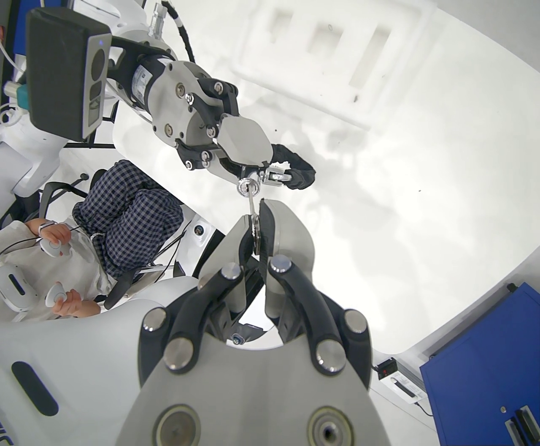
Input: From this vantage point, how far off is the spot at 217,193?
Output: 52.1 centimeters
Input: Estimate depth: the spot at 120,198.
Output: 77.1 centimeters
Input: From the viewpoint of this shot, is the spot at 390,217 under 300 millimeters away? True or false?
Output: false
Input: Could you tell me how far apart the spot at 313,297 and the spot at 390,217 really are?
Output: 40.6 centimeters
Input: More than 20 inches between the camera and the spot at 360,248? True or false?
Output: false
